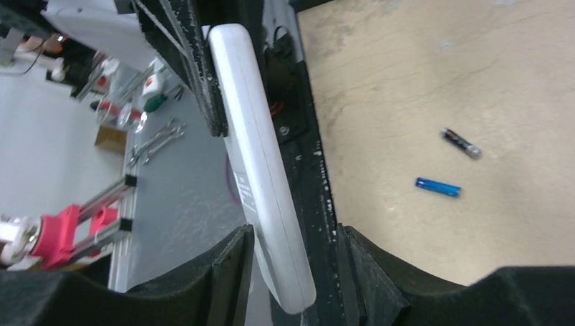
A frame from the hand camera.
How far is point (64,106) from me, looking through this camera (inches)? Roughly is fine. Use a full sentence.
The depth of point (64,106) is 102 in.
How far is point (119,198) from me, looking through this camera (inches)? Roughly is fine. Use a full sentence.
The depth of point (119,198) is 31 in.
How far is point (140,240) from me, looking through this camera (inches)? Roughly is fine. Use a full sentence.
The depth of point (140,240) is 26 in.
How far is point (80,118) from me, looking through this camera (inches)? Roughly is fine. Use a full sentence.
The depth of point (80,118) is 104 in.
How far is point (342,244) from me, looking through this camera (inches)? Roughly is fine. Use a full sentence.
The depth of point (342,244) is 5 in.
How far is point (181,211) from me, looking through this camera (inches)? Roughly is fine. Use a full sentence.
The depth of point (181,211) is 23 in.
